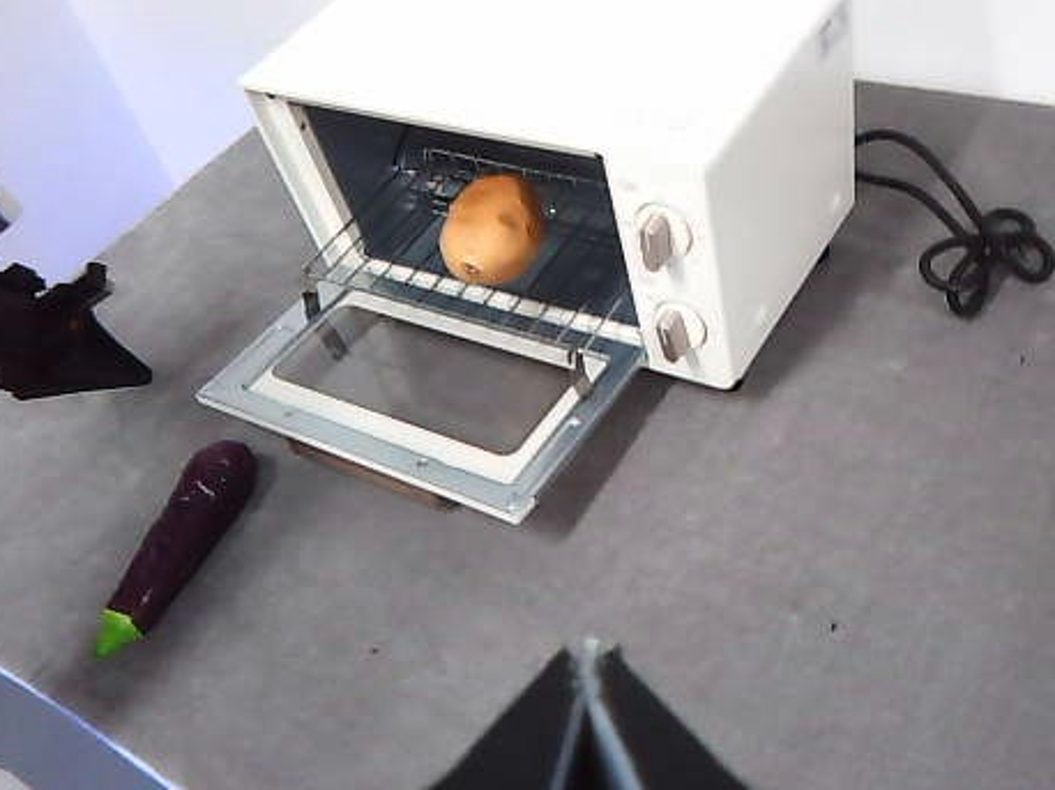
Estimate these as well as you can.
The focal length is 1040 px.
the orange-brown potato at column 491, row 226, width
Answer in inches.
2.5 in
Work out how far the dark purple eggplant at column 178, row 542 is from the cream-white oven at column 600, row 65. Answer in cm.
About 40.8 cm.
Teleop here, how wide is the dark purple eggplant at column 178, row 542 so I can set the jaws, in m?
My estimate is 0.041 m.
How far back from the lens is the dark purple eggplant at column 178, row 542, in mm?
About 689 mm.
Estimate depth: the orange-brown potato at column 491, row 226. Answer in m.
Roughly 0.667 m from the viewpoint.
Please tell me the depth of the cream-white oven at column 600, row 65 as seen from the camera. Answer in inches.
24.8 in or so.
